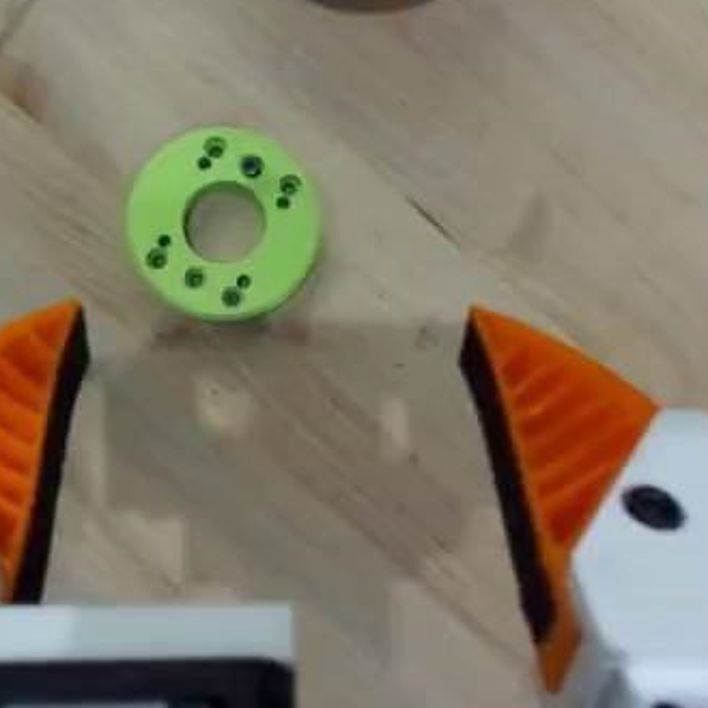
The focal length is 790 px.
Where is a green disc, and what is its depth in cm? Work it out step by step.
Pixel: (218, 158)
Edge pixels: (128, 223), (319, 223)
Size in the image = 319 - 128 = 191 px
Real size ≈ 8.7 cm
Distance = focal length × real size / size in the image = 790 × 8.7 / 191 = 36.0 cm
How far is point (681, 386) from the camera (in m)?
0.384
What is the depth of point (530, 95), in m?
0.389
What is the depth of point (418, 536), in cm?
37.2
